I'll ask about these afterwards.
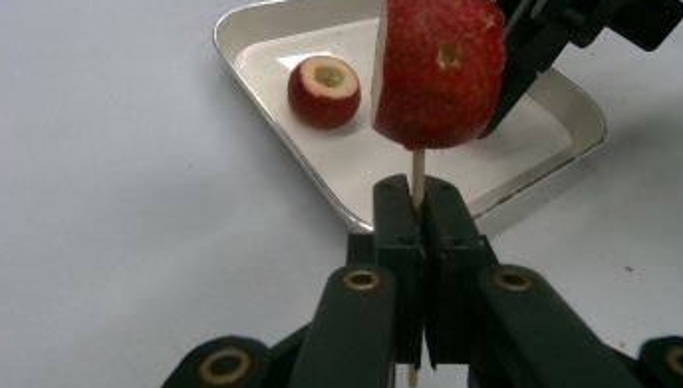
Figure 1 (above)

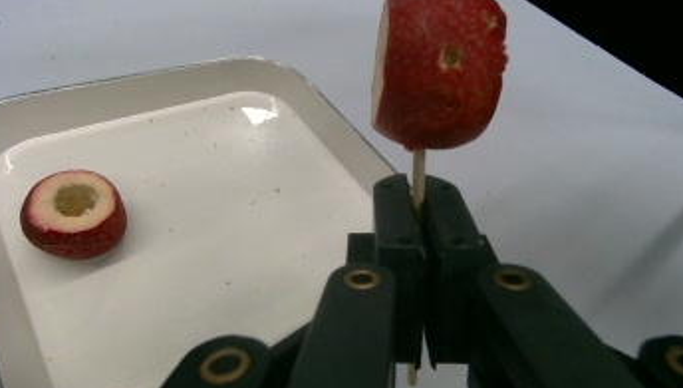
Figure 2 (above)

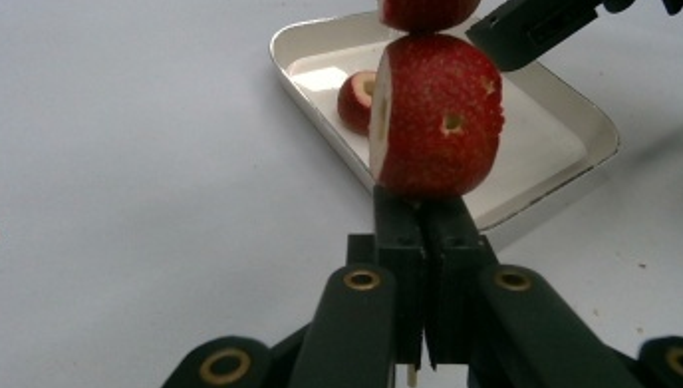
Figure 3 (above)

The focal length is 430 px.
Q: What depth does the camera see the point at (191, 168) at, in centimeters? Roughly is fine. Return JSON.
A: {"estimate_cm": 18}
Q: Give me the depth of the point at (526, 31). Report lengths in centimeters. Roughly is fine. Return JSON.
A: {"estimate_cm": 15}
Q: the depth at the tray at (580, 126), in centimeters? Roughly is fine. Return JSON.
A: {"estimate_cm": 24}
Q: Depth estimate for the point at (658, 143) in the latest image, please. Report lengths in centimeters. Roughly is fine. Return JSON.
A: {"estimate_cm": 25}
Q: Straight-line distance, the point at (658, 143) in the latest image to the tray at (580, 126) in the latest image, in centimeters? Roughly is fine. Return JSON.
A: {"estimate_cm": 6}
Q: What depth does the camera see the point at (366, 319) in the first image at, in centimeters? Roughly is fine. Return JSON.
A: {"estimate_cm": 6}
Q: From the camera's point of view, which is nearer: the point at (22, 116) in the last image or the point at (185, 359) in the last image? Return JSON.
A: {"estimate": "point at (185, 359) in the last image"}
